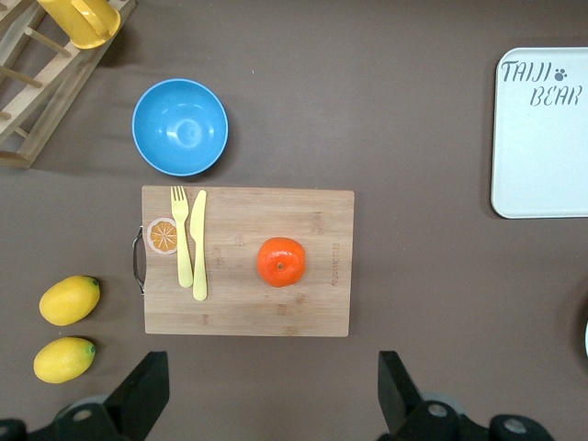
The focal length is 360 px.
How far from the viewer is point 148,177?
0.56 m

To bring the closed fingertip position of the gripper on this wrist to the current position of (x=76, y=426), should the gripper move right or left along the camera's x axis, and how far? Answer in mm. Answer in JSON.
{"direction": "left", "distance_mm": 51}

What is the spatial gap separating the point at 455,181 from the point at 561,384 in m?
0.41

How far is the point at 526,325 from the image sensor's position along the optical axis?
1.974 feet

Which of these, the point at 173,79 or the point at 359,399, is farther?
the point at 359,399

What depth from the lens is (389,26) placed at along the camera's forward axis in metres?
0.55

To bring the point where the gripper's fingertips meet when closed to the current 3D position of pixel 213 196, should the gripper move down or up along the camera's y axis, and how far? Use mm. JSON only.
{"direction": "up", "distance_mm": 106}

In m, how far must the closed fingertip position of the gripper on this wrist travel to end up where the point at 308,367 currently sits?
0.47

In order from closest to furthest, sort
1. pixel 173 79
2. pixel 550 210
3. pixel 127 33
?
pixel 173 79 < pixel 127 33 < pixel 550 210

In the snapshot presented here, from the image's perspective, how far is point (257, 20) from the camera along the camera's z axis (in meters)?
0.54

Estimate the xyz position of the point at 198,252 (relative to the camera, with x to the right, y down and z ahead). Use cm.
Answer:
(-15.4, 4.4, 55.8)

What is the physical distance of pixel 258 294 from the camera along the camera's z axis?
571 millimetres

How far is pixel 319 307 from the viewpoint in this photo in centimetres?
57.6

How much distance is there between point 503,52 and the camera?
21.85 inches

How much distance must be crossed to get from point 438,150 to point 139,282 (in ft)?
1.73

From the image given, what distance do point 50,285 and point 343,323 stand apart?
480mm

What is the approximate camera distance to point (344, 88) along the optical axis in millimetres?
554

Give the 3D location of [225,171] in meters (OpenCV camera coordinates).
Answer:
(-0.113, -0.084, 0.562)

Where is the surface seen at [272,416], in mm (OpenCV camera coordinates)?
(-42, 329, 605)

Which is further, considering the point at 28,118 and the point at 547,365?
the point at 547,365

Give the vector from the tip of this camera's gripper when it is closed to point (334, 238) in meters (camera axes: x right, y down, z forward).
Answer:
(0.070, -0.040, 0.400)

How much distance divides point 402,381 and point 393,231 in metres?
0.47

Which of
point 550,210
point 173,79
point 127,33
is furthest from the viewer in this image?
point 550,210

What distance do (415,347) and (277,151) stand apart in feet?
1.31

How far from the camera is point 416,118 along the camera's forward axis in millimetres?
561

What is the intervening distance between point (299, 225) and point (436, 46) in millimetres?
352

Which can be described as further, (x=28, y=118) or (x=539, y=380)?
(x=539, y=380)
